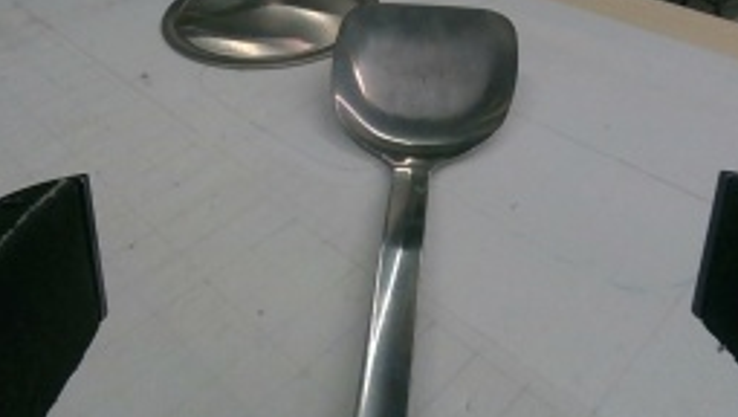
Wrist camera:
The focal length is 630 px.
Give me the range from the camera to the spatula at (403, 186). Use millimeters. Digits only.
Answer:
284
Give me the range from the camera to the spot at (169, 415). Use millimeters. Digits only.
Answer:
209
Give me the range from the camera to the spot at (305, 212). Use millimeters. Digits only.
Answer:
278
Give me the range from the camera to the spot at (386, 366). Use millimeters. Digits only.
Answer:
212
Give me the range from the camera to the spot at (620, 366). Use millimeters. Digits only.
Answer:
223
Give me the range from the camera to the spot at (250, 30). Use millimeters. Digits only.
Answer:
386
